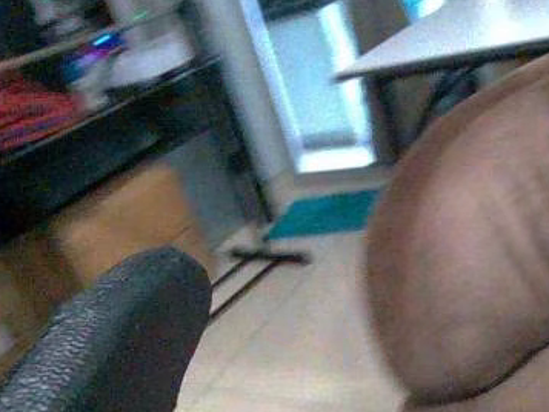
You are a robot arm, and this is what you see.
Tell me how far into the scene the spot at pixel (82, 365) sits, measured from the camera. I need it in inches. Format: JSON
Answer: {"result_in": 2.7}
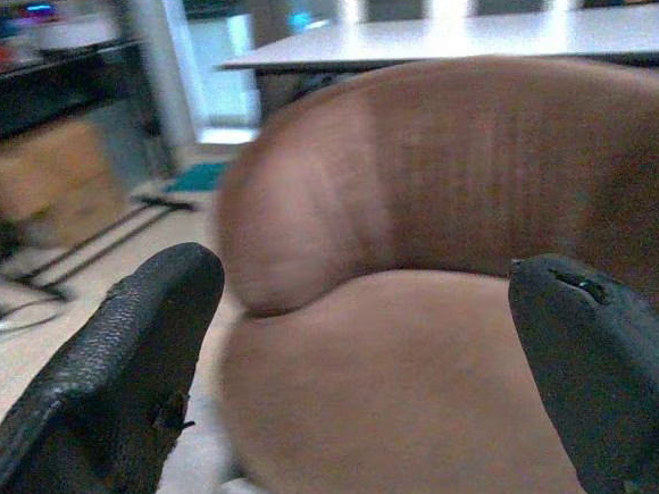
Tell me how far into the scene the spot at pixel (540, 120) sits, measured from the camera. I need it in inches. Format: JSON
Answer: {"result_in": 29.5}
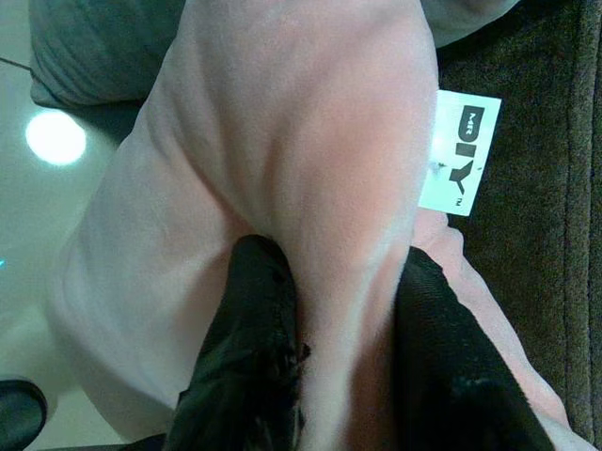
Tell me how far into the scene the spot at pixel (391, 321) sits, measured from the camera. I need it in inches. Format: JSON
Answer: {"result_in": 2.7}
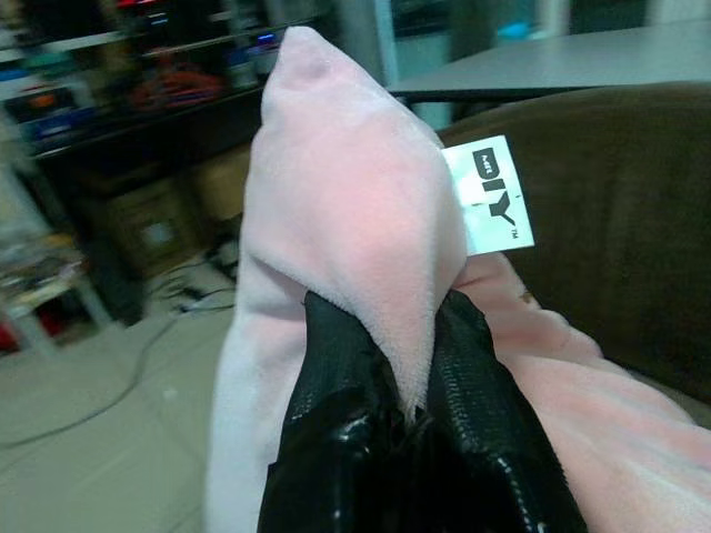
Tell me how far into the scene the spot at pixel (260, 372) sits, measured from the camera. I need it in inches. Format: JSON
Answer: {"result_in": 4.2}
